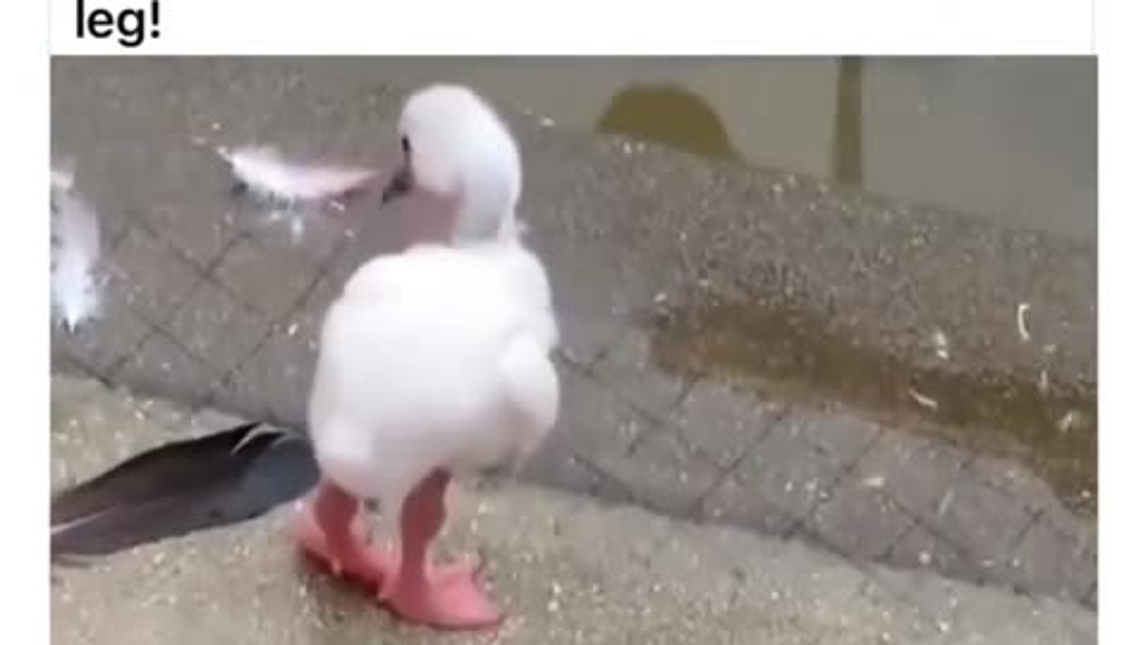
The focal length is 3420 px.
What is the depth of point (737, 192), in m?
1.743
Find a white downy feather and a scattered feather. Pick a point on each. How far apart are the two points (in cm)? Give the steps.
White downy feather: pixel (72, 254), depth ≈ 170.8 cm
Scattered feather: pixel (180, 490), depth ≈ 172.4 cm
Gap across the image ≈ 13.0 cm
Depth gap = 172.4 - 170.8 = 1.6 cm
Total distance = √(gap across the image² + depth gap²) = √(13.0² + 1.6²) = 13.1 cm
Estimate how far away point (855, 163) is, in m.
1.751
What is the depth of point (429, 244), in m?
1.702
